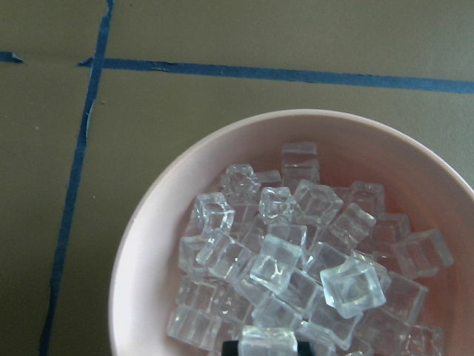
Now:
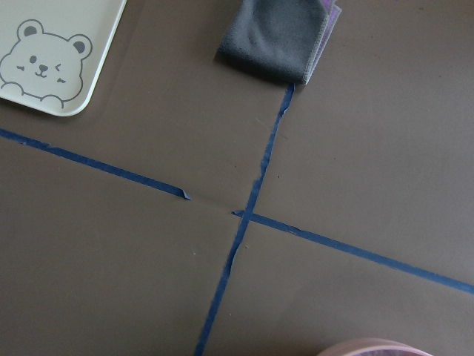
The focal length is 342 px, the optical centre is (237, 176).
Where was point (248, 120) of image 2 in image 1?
out of view
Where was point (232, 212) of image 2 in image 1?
[79, 63]
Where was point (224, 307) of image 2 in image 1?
[85, 187]
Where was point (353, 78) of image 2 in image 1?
out of view
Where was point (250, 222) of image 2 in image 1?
[103, 70]
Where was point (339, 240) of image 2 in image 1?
[225, 63]
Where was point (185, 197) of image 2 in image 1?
[16, 59]
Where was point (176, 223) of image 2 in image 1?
[10, 95]
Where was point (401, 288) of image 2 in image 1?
[325, 104]
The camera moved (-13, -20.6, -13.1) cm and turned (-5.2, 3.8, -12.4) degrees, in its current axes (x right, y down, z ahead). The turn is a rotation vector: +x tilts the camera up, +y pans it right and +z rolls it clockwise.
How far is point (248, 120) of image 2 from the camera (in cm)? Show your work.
Same point in image 1: out of view, so can't triangulate
Depth ≈ 43.1 cm
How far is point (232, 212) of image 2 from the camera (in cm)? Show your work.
Same point in image 1: (79, 63)
Lens distortion: small
Without the rotation = (79, 63) rotated by (5.2, -3.8, 12.4) degrees = (78, -13)
Shift in y = -13 - 212 = -225 px
Pixels from centre = -13 - 176 = -189 px
Depth = (focal length · move down - pixels from centre · move ahead) / shift = (342 · (-20.6) - (-189) · (-13.1)) / (-225) = (-7045.2 - 2475.9) / (-225) = -9521.1 / (-225) = 42.3 cm
